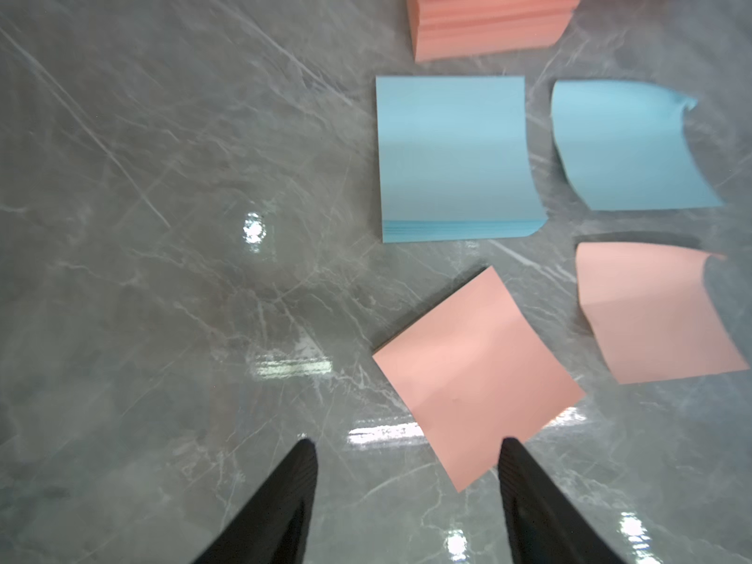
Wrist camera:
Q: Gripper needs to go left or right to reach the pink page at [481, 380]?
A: Right.
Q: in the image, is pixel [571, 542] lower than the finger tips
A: Yes.
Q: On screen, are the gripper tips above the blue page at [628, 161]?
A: No.
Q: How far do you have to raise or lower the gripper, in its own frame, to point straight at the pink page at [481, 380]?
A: Move the gripper 33 mm down.
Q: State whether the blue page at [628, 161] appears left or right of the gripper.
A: Looks like right.
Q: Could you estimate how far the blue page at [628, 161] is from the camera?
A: It's 170 mm away.
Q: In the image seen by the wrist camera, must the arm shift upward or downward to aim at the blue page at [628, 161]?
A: Camera frame says up.
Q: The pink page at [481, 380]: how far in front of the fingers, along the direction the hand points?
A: Roughly 63 mm.
